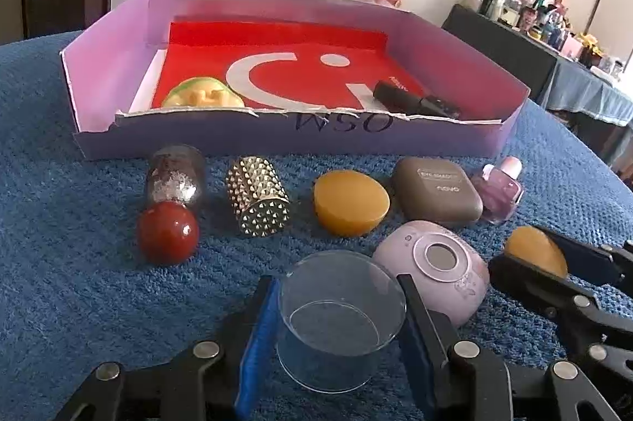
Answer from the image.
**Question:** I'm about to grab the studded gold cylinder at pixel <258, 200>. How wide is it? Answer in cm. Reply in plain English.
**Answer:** The width of the studded gold cylinder at pixel <258, 200> is 2.4 centimeters.

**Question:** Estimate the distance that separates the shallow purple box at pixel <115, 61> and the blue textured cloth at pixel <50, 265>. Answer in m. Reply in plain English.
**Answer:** The vector from the shallow purple box at pixel <115, 61> to the blue textured cloth at pixel <50, 265> has a length of 0.171 meters.

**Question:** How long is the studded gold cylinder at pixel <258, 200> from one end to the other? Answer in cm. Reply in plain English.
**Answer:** End to end, the studded gold cylinder at pixel <258, 200> spans about 3.8 centimeters.

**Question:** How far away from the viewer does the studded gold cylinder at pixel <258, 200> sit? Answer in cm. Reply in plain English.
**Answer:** The range from the camera to the studded gold cylinder at pixel <258, 200> is 14.2 centimeters.

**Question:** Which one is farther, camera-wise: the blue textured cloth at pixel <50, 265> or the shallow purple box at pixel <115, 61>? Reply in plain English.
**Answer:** Comparing the shallow purple box at pixel <115, 61> and the blue textured cloth at pixel <50, 265>, the more distant object is the shallow purple box.

